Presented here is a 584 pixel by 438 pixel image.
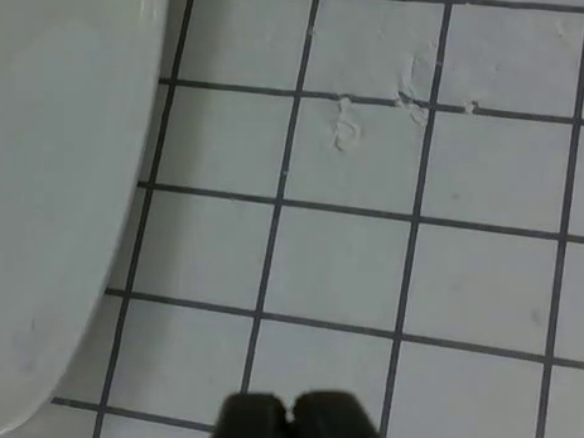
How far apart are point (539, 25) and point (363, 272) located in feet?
0.336

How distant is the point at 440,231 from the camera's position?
38.0 cm

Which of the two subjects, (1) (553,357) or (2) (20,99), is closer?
(1) (553,357)

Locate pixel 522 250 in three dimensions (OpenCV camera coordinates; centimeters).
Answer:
(7.4, 1.0, 37.3)

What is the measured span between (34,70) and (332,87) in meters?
0.112

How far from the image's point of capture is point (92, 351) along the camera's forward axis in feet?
1.298

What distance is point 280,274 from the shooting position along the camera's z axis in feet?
1.272

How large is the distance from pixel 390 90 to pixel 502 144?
4.3 cm

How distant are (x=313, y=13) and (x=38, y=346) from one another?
0.152 meters

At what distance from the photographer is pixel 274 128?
400 millimetres

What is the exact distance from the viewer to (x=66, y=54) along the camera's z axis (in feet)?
1.375

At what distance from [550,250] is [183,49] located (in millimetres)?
148

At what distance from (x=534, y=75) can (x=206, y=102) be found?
11.4cm

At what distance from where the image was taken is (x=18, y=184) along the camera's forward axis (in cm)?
41.1

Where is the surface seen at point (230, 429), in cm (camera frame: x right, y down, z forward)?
(-0.6, 1.9, 10.6)

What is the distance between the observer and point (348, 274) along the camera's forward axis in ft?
1.256

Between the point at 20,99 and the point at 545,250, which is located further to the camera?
the point at 20,99

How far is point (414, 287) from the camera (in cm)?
37.8

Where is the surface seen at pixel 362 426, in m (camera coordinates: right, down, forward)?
(0.007, 0.019, 0.107)

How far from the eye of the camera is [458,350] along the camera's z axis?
0.370 m
